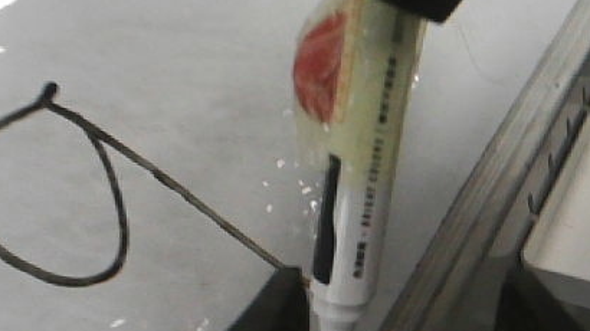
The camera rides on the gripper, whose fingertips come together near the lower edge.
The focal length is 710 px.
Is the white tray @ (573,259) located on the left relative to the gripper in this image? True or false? false
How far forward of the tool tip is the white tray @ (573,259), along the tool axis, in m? 0.297m
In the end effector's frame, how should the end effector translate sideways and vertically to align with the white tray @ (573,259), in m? 0.115m right, 0.174m down
